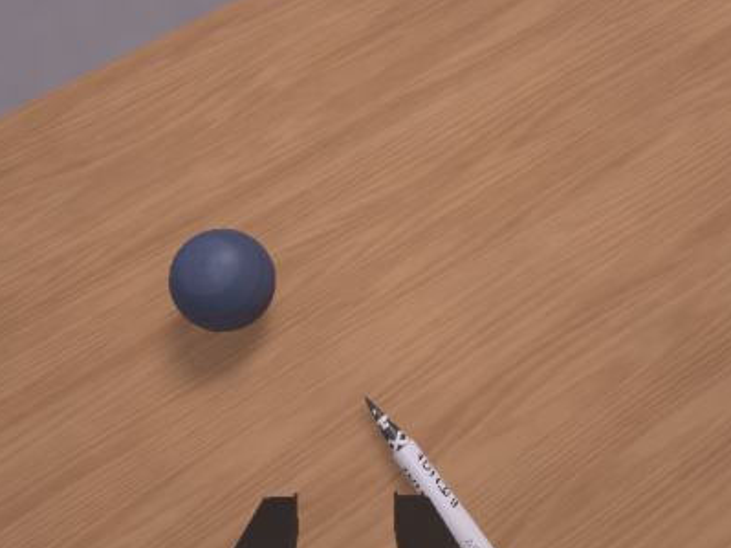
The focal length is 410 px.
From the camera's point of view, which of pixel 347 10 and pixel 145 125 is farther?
pixel 347 10

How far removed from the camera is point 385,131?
20.1cm

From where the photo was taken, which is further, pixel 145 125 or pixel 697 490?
pixel 145 125

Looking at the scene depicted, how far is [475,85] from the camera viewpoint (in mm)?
210

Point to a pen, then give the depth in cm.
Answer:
(460, 526), 14.0 cm

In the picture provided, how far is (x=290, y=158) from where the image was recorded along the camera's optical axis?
19.7 centimetres

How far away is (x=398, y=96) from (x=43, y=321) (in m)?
0.194

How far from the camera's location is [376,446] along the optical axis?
15.7 centimetres

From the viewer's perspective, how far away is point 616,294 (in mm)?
176

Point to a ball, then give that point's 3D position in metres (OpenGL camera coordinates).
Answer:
[222,279], at (-0.049, -0.002, -0.138)

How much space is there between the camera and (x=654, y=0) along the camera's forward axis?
0.226 m

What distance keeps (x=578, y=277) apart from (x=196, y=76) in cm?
20.9

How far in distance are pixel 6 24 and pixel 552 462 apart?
0.526 metres

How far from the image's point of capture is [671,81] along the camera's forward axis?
0.209 meters

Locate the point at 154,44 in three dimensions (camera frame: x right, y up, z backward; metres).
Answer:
(-0.116, 0.125, -0.220)

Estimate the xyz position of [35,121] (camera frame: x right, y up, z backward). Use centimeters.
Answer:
(-17.1, 7.9, -20.4)

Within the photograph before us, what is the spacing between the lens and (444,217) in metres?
0.187

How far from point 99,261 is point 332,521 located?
0.148m
